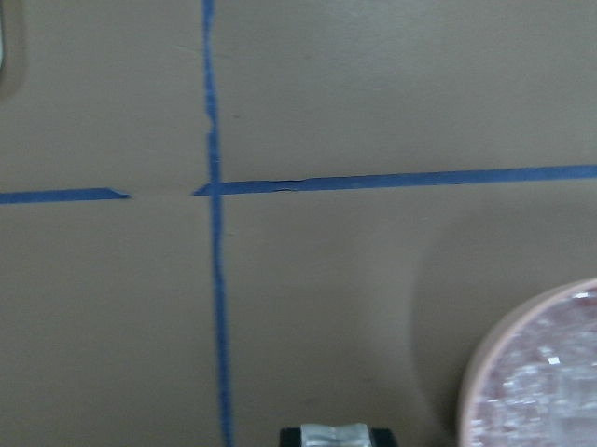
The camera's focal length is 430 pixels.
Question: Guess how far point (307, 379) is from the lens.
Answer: approximately 0.350 m

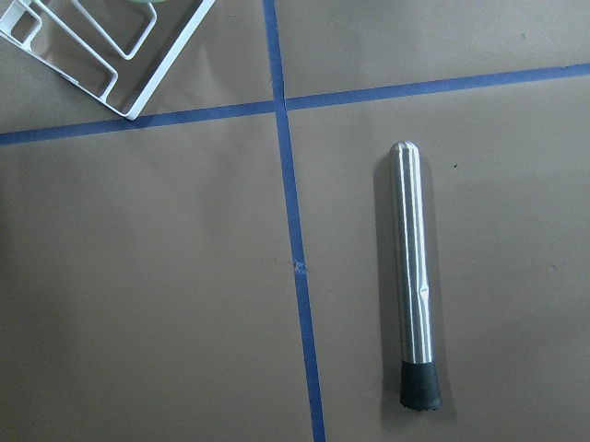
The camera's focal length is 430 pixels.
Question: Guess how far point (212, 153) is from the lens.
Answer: approximately 0.353 m

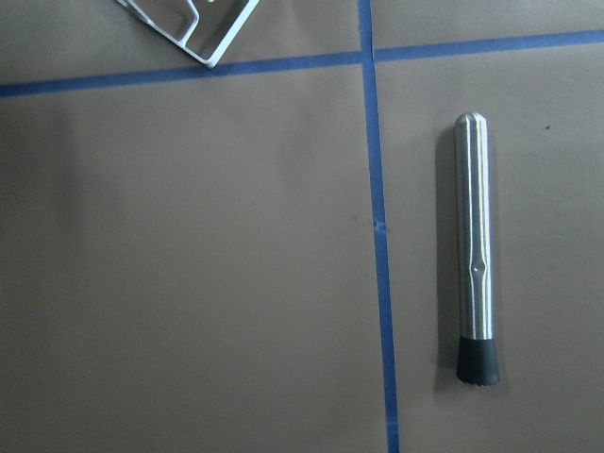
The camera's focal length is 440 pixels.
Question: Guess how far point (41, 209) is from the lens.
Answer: approximately 0.356 m

